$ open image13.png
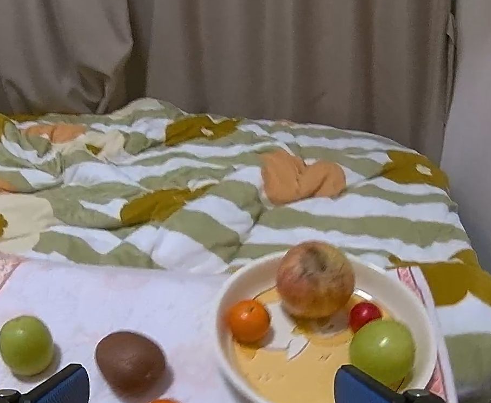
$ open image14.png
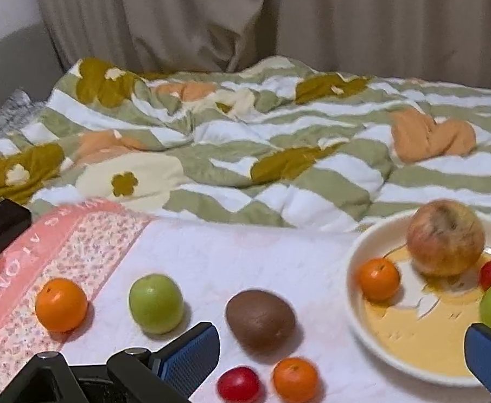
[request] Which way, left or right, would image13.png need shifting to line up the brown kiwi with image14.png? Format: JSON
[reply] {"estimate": "right"}
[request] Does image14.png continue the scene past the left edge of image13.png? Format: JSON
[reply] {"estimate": "yes"}
